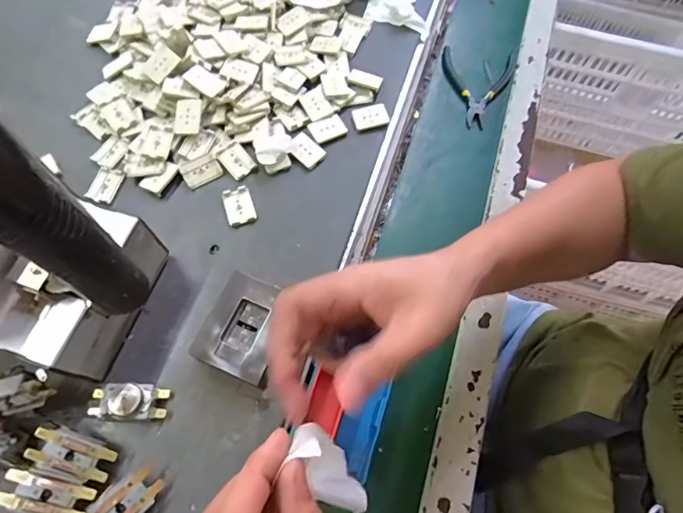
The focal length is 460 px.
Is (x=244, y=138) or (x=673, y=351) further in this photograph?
(x=244, y=138)

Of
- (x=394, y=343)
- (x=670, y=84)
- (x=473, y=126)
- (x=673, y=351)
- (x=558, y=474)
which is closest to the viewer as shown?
(x=394, y=343)

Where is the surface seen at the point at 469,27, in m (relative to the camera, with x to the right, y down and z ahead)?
(0.171, -0.306, 0.592)

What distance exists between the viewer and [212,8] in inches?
20.43

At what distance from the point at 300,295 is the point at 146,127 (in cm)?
32.6

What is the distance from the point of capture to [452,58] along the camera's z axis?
57.4 centimetres

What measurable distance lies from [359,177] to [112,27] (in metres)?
0.344

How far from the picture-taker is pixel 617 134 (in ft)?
3.220

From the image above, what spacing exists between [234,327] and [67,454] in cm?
14.9

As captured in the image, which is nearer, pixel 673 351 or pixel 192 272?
pixel 673 351

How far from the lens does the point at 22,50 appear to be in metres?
0.531

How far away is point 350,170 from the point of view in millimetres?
477

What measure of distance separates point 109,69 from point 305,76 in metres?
0.222

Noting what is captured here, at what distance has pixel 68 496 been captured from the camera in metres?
0.338

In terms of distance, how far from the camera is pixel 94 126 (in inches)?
18.94

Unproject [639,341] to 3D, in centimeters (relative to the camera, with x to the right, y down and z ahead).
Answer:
(27.2, 7.6, 41.9)

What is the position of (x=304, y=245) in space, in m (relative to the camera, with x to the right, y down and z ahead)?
(-0.036, -0.012, 0.443)

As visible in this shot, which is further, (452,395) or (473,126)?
(473,126)

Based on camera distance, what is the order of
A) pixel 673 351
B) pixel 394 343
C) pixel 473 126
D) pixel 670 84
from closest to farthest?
pixel 394 343, pixel 673 351, pixel 473 126, pixel 670 84

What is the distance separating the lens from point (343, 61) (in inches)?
20.31

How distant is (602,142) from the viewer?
3.304ft

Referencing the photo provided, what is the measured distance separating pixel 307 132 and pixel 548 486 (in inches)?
15.67

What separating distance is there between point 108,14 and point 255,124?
0.838 ft
